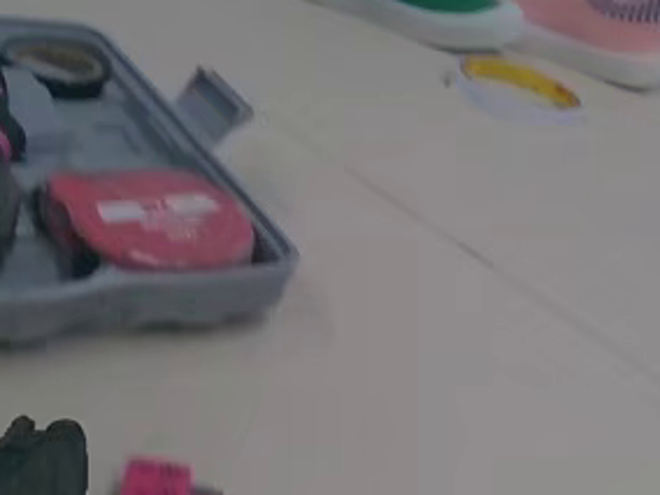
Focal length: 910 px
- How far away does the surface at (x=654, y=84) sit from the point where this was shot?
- Approximately 69.7 cm.
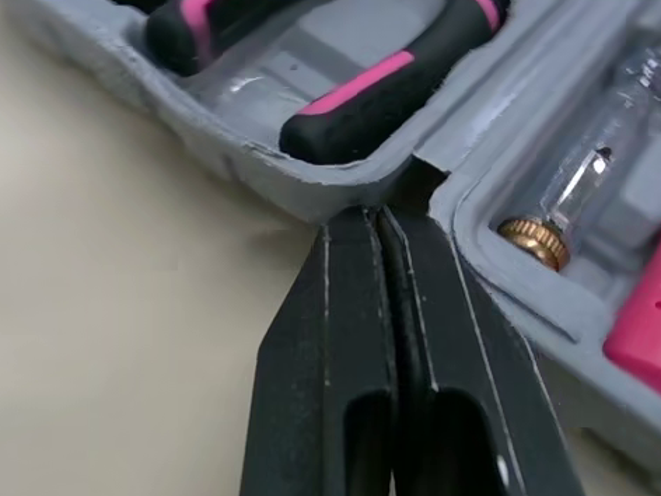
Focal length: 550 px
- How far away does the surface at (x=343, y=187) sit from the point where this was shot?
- Approximately 9.0 cm.
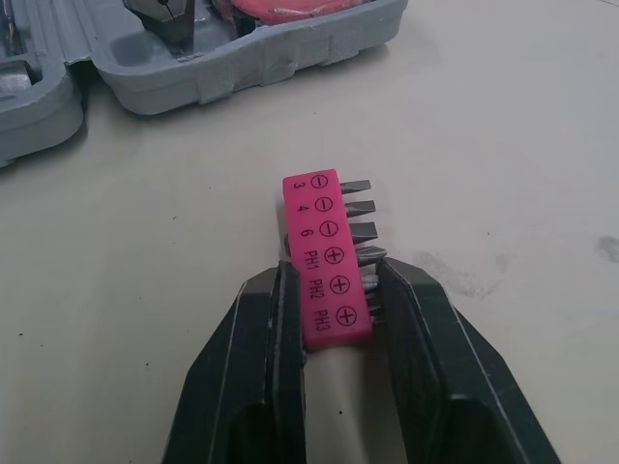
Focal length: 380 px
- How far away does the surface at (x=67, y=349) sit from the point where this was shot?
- Approximately 9.7 cm.
